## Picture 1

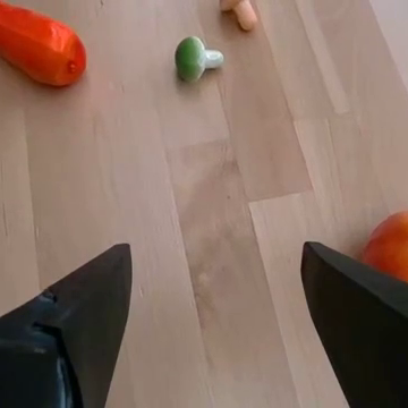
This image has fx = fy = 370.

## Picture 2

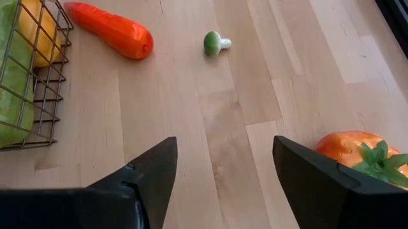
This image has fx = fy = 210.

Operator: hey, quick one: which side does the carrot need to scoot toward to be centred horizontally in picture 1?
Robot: Right
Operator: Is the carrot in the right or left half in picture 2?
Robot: Left
